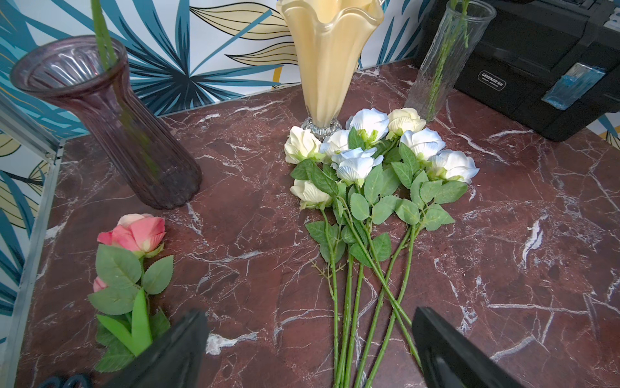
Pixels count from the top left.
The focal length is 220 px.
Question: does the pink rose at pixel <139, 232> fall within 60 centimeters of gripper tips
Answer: Yes.

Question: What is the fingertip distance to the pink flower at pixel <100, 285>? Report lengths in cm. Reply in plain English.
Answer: Around 33.7 centimeters, I'd say.

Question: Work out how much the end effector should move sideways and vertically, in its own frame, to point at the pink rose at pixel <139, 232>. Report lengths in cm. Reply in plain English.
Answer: In the end effector's frame, pointing the fingers straight at the pink rose at pixel <139, 232> calls for a shift of 23.9 centimeters to the left and 9.5 centimeters down.

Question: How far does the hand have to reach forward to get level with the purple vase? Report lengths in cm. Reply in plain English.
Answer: Something like 20.5 centimeters.

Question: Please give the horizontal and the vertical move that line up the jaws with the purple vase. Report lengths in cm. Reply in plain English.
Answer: Go 27.3 centimeters to the left and 8.9 centimeters up.

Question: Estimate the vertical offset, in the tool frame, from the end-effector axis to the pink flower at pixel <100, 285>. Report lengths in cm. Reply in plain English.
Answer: In the gripper's frame, the vertical correction needed to align with the pink flower at pixel <100, 285> is 13.9 centimeters down.

